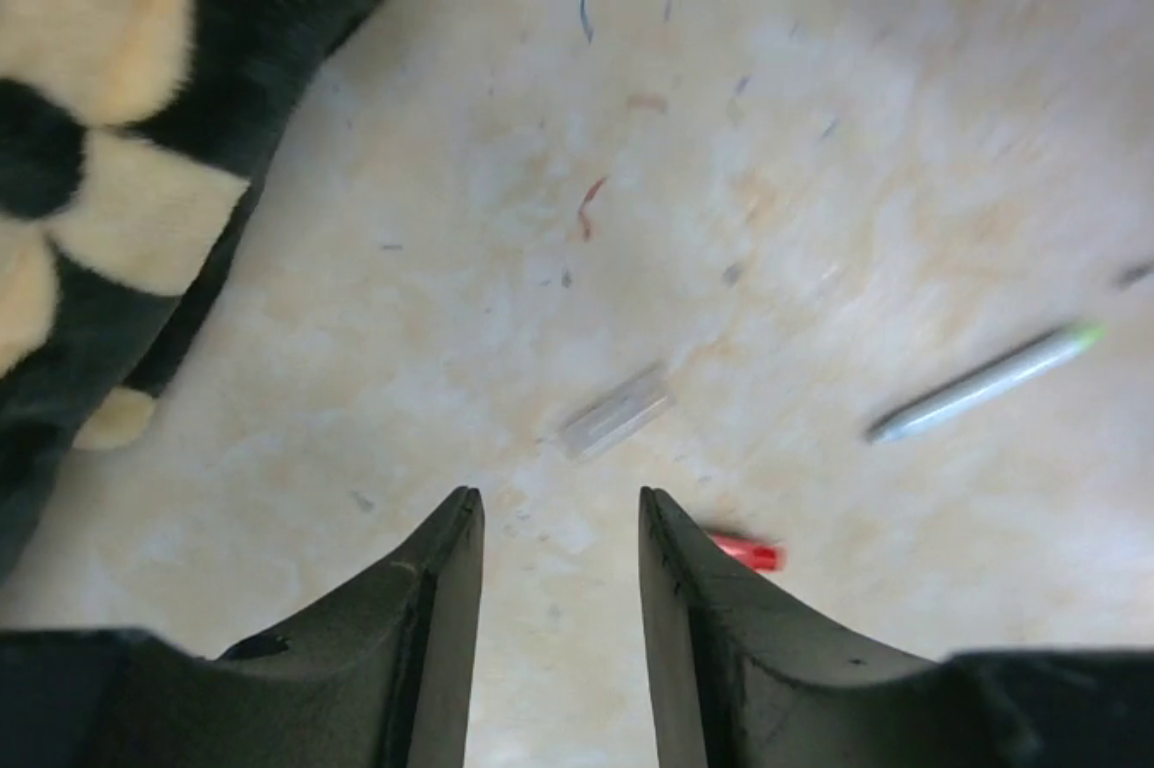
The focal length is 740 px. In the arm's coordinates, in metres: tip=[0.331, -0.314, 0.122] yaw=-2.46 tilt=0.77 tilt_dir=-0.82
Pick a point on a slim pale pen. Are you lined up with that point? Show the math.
Slim pale pen: at (1052, 349)
Going straight down, the gripper lands at: (582, 432)
Gap right in the image ≈ 0.165 m
Gap up in the image ≈ 0.029 m
Image right, in the arm's axes = (cos(yaw), sin(yaw)) = (cos(-2.46), sin(-2.46)) = (-0.777, -0.630)
Image up, in the arm's axes = (-sin(yaw), cos(yaw)) = (0.630, -0.777)
Move = gap right · image right + gap up · image up = 0.165 · (-0.777, -0.630) + 0.029 · (0.630, -0.777) = (-0.110, -0.126) m
New position = tip + move = (0.331, -0.314) + (-0.110, -0.126) = (0.221, -0.440) m
Length of the move = √((-0.110)² + (-0.126)²) = 0.167 m
Lined up (within 0.02 m)? 0.167 ≥ 0.02, so no
